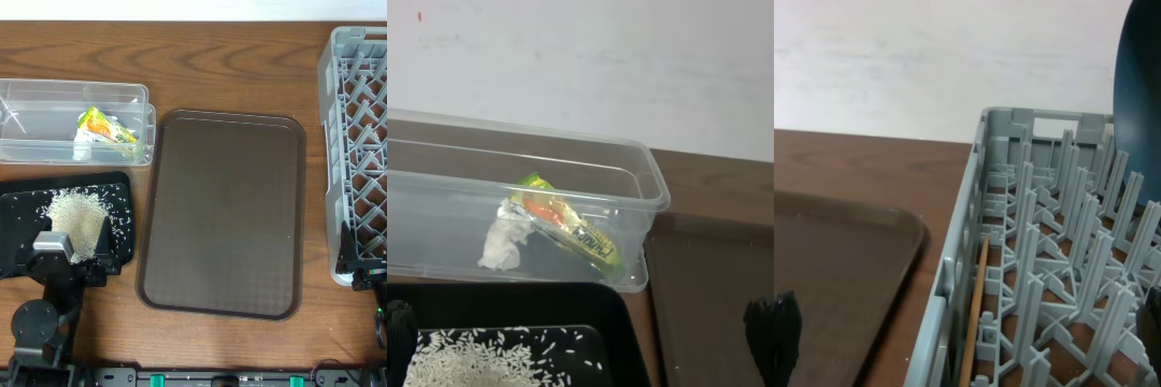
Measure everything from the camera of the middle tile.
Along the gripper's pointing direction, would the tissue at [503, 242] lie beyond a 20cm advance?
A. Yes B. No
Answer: B
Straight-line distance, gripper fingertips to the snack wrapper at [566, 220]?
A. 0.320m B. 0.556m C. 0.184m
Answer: C
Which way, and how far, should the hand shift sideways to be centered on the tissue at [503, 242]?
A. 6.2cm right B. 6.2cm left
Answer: B
